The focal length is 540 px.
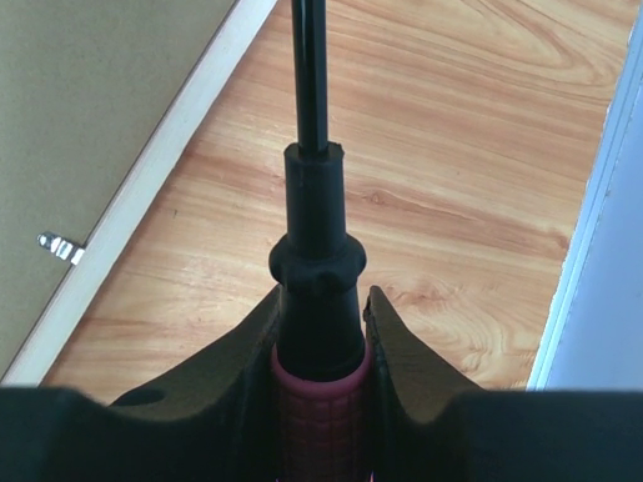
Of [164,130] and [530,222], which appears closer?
[164,130]

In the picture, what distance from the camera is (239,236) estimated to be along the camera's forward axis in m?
0.29

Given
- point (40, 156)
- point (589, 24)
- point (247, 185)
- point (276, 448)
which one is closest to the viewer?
point (276, 448)

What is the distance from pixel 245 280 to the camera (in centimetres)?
29.7

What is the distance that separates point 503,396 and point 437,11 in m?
0.30

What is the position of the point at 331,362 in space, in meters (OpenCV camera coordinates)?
(0.002, 0.023, 0.102)

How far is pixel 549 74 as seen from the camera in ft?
1.05

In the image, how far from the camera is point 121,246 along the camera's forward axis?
27.3 cm

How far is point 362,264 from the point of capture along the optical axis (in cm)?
10.3

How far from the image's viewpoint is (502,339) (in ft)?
1.17

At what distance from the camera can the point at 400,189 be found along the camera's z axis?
0.31 meters

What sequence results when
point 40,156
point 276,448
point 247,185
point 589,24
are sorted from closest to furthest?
point 276,448 → point 40,156 → point 247,185 → point 589,24

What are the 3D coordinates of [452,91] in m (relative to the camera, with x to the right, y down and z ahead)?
(0.077, -0.087, 0.306)

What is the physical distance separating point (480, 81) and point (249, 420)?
275 millimetres

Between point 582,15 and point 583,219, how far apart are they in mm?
131

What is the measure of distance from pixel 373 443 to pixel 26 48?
0.740 feet

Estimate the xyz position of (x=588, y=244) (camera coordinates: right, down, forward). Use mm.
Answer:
(186, 2, 362)

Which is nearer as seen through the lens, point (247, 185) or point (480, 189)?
point (247, 185)

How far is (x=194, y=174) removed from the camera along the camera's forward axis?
27.7 centimetres

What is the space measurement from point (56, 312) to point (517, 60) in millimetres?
289

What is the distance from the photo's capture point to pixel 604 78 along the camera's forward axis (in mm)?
333

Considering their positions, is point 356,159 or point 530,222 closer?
point 356,159

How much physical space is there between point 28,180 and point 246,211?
10.3cm
